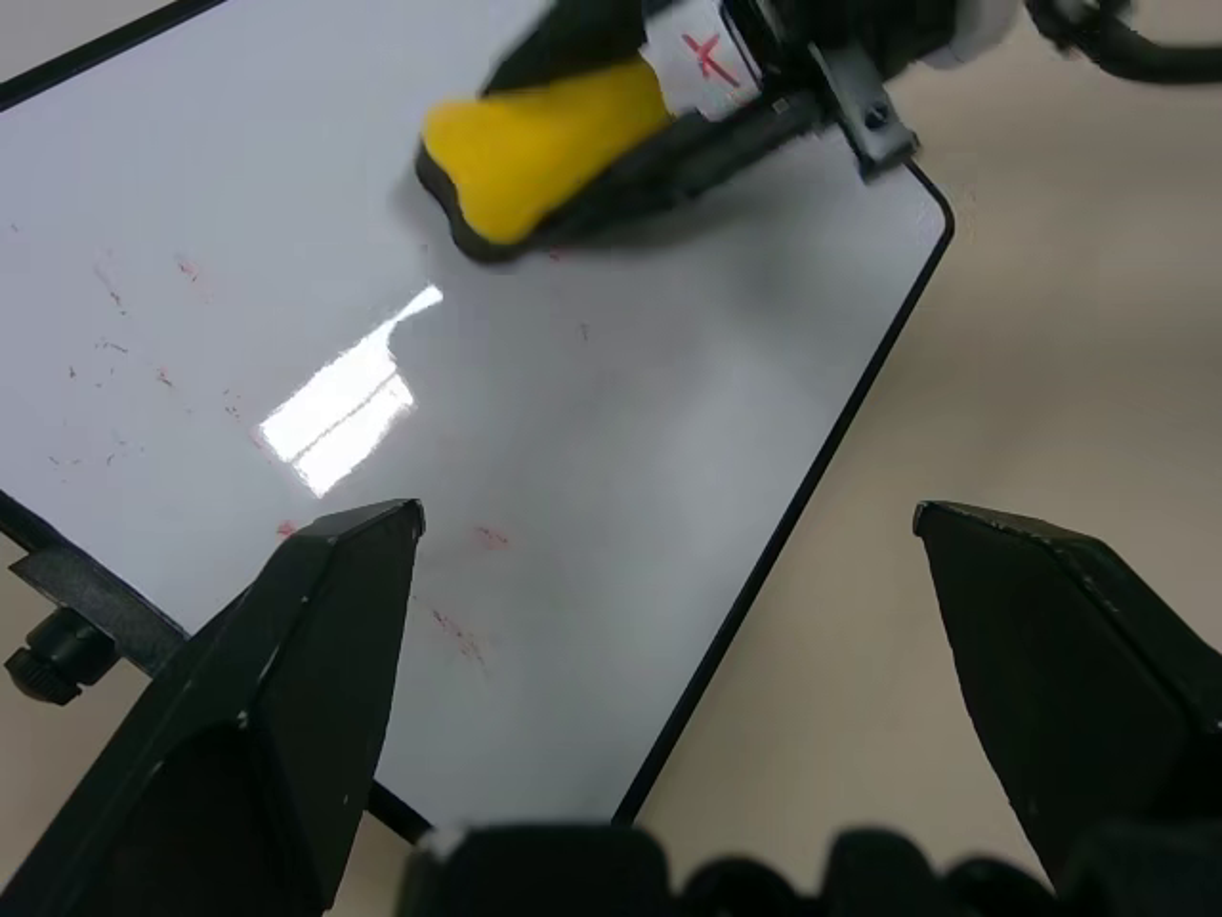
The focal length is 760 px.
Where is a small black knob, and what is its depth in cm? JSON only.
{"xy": [60, 660], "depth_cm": 11.4}
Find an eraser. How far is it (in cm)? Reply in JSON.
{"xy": [547, 153], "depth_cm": 17.9}
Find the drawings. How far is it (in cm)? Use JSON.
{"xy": [468, 633], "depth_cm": 15.6}
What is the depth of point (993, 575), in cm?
8.6
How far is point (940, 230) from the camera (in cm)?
26.6
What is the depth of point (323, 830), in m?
0.07
